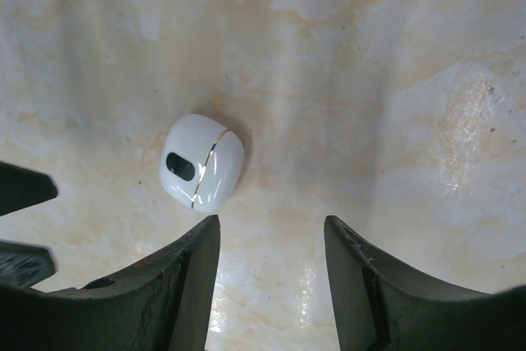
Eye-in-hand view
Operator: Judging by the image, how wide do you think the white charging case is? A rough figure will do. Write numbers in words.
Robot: four centimetres
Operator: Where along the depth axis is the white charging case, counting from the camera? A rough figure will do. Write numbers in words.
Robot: seventeen centimetres
